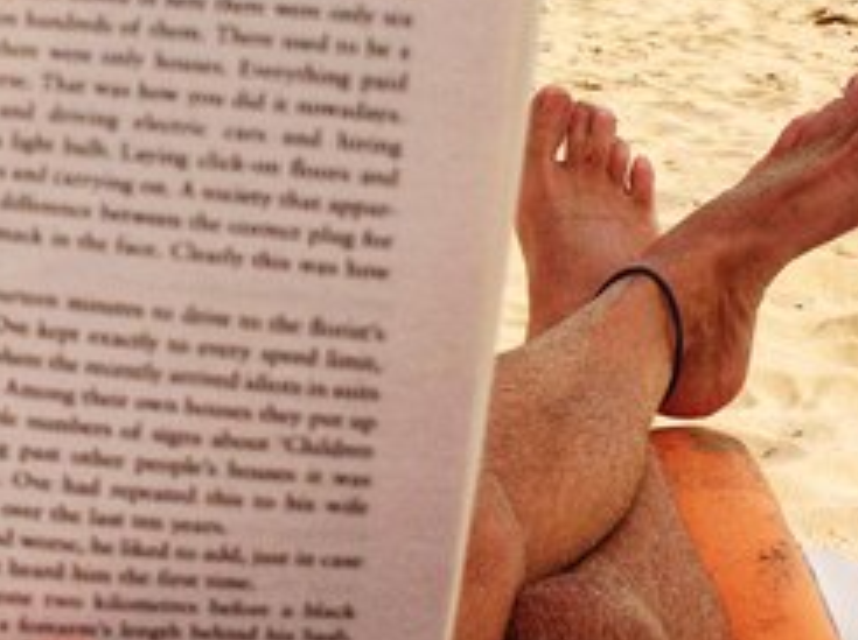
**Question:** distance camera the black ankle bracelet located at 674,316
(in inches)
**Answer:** That's 66.1 inches.

